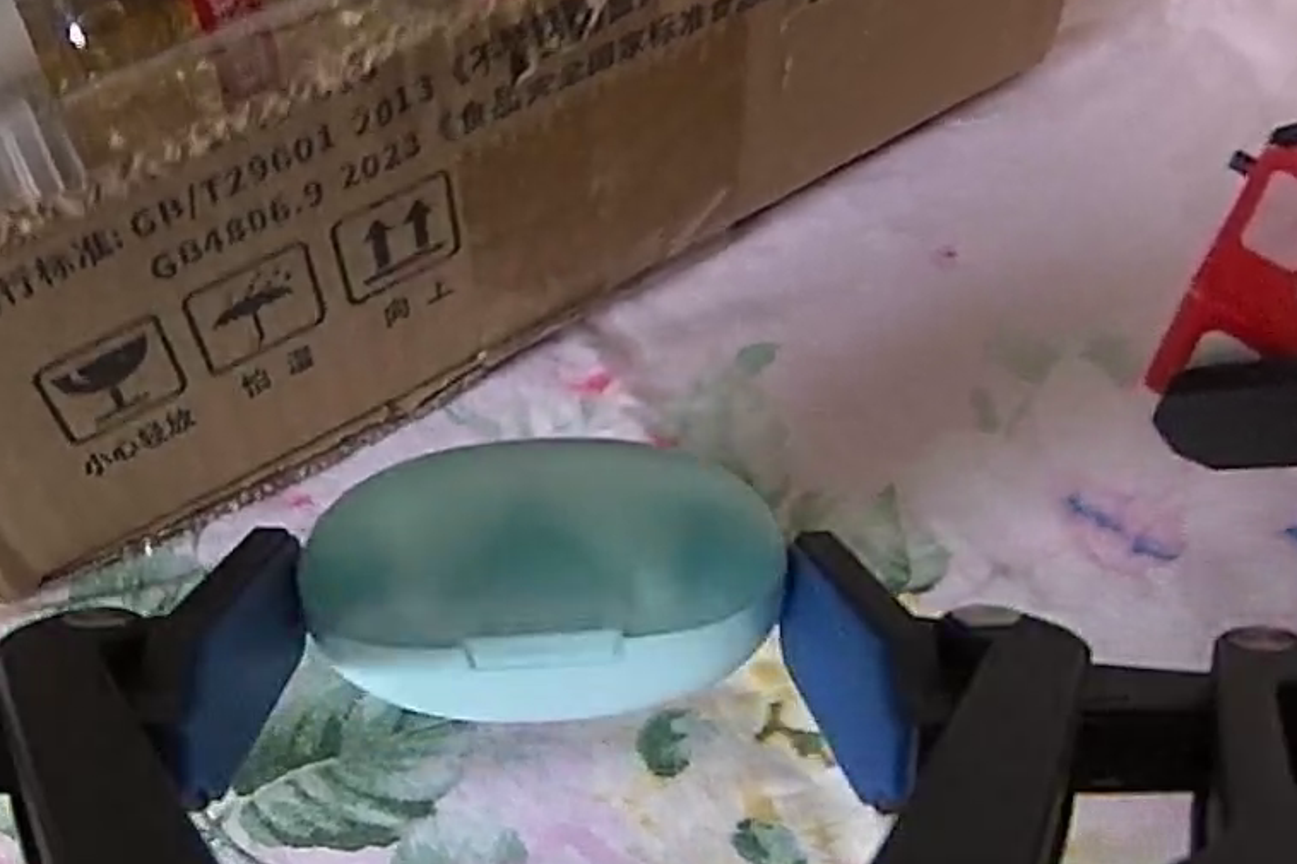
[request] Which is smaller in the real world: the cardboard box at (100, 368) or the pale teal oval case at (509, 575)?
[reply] pale teal oval case
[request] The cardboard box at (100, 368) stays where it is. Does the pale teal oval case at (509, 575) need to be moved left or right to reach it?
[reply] left
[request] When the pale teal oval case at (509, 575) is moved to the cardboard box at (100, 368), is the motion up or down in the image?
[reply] up
